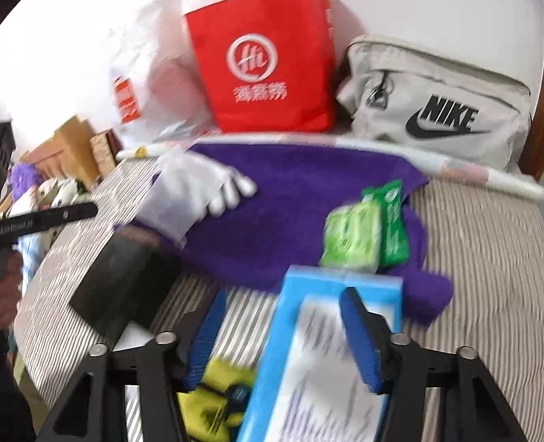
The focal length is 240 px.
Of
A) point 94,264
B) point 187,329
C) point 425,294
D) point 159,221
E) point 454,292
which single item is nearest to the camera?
point 187,329

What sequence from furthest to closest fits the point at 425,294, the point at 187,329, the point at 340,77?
the point at 340,77 > the point at 425,294 > the point at 187,329

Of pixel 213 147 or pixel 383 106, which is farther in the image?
pixel 213 147

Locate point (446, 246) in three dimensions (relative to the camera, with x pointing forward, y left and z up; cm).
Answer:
(23.0, -20.4, -2.8)

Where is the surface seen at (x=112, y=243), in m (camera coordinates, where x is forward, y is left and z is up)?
(0.235, 0.185, -0.024)

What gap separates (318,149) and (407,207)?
15.3cm

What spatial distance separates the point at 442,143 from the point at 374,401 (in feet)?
1.121

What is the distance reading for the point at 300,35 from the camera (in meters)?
0.281

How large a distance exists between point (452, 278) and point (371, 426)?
0.183m

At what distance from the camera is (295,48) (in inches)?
11.81

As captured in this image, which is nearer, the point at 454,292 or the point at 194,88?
the point at 454,292

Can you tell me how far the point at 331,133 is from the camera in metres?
0.414

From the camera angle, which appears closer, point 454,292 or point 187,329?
point 187,329

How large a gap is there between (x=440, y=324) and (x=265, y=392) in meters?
0.173

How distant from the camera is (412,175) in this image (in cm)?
26.3

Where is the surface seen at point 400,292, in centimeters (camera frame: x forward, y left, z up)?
(15.2, -9.2, -5.1)

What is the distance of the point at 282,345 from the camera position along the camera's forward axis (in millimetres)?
143

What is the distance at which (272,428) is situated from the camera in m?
0.105

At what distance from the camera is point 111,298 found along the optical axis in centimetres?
18.4

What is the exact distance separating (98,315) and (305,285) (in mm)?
193

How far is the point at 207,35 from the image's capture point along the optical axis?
0.315 metres

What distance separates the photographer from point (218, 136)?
1.323 feet

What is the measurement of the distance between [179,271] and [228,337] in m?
0.101
